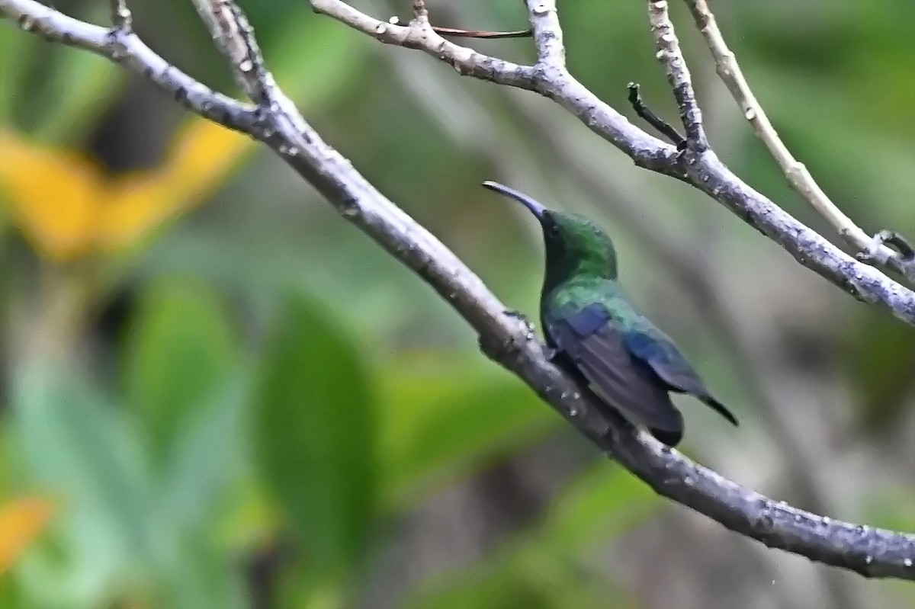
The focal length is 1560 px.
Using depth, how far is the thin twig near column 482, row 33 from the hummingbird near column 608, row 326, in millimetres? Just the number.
95
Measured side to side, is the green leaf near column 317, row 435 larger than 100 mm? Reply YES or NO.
NO
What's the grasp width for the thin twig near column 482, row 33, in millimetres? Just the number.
2
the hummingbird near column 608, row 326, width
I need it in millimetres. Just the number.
29
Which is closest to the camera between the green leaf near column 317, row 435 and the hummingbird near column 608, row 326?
hummingbird
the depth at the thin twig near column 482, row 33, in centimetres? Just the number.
43.6
